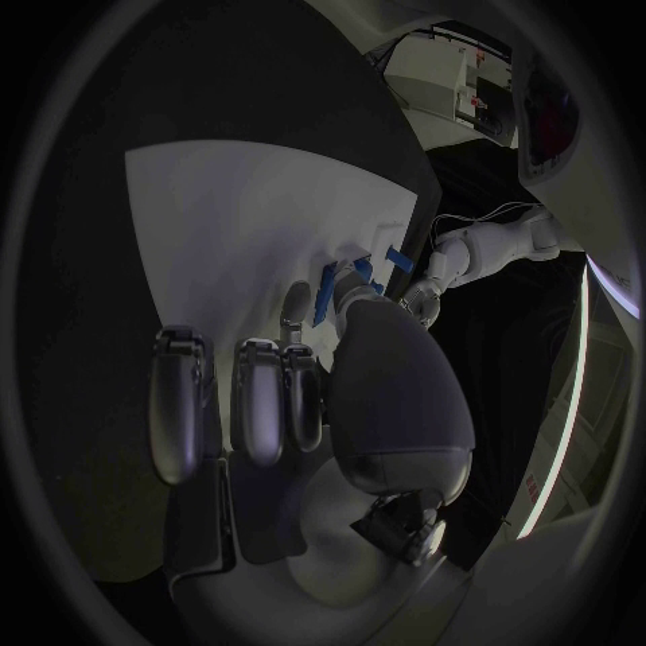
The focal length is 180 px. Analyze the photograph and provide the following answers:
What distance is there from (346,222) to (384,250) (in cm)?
13.0

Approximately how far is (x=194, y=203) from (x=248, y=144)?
1.42 inches

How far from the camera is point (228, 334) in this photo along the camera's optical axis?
0.393ft

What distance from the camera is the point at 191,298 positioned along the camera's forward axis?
86 mm

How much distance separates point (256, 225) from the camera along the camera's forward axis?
9.9 cm

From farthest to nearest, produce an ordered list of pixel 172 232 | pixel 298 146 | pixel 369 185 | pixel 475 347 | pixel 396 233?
pixel 475 347
pixel 396 233
pixel 369 185
pixel 298 146
pixel 172 232

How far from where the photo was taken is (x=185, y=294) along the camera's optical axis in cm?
8.2

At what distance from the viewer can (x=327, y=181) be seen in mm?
124

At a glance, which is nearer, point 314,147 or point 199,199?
point 199,199

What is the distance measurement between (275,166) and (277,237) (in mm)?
38

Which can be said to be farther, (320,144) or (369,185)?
(369,185)

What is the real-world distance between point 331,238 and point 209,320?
0.12 meters

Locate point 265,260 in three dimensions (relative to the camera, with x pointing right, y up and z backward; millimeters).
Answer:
(-36, 34, -117)

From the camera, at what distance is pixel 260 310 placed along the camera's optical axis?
13.5cm

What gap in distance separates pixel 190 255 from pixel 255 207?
0.04 metres

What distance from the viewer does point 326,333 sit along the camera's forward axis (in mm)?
249

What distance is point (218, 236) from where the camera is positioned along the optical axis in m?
0.08

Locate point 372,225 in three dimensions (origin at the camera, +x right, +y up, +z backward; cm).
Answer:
(6.7, 9.9, -21.1)

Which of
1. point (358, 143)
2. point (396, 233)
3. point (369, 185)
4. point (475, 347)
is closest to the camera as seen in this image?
point (358, 143)

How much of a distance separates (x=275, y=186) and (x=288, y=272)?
0.184ft

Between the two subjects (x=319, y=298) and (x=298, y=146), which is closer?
(x=298, y=146)

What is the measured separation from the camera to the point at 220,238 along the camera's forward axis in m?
0.09

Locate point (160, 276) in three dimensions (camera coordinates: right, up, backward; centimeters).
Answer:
(-7.7, 1.8, -6.7)
